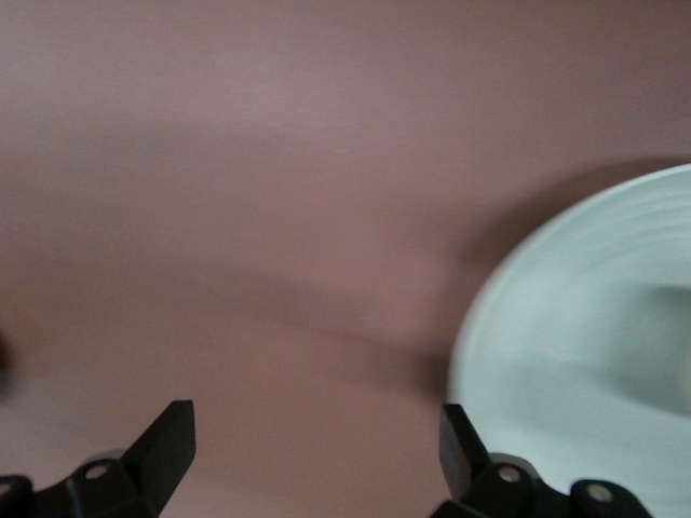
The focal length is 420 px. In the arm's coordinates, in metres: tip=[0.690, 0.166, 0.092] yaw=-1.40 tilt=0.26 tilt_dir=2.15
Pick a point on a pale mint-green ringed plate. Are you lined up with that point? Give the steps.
Pale mint-green ringed plate: pixel (569, 377)
Going straight down, the gripper lands at: (365, 327)
Error right in the picture ~ 0.114 m
Error up in the picture ~ -0.018 m
Picture right, in the arm's axes = (cos(yaw), sin(yaw)) = (cos(-1.40), sin(-1.40)) = (0.170, -0.985)
Picture up, in the arm's axes = (-sin(yaw), cos(yaw)) = (0.985, 0.170)
Move = error right * picture right + error up * picture up = 0.114 * (0.170, -0.985) + (-0.018) * (0.985, 0.170) = (0.002, -0.115) m
New position = tip + move = (0.690, 0.166) + (0.002, -0.115) = (0.692, 0.051) m
Length of the move = sqrt(0.002**2 + (-0.115)**2) = 0.115 m
Lined up (within 0.02 m)? 0.115 >= 0.02, so no
